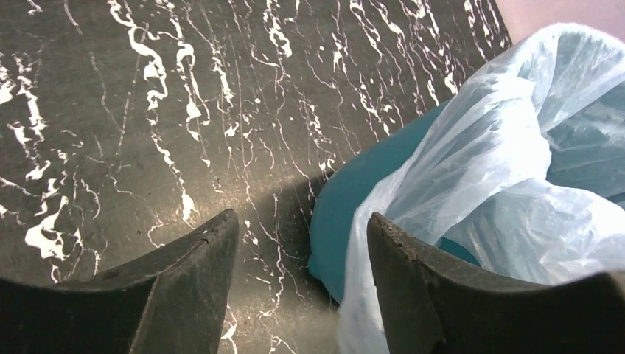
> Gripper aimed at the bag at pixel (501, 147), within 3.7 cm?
no
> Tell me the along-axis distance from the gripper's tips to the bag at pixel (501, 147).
1.3 cm.
